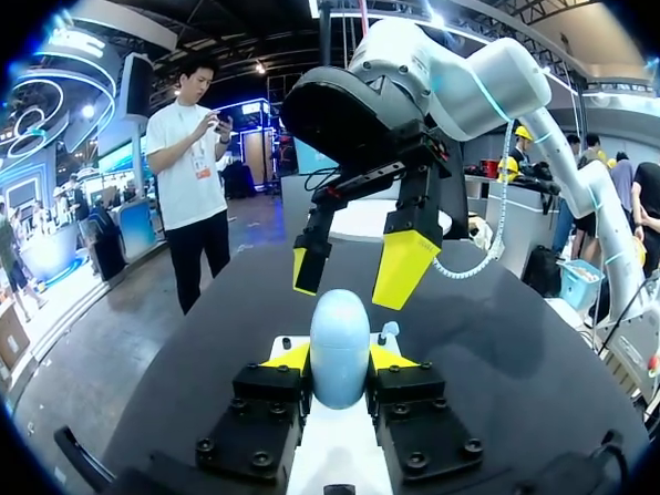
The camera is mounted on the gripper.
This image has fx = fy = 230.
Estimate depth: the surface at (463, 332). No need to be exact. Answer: ~27 cm
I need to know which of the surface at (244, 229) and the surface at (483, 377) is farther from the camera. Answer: the surface at (244, 229)
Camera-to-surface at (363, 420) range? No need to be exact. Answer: ~17 cm
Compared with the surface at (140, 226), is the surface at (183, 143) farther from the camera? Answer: no
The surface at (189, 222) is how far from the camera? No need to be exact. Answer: ~93 cm
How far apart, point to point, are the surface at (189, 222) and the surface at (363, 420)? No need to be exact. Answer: ~105 cm
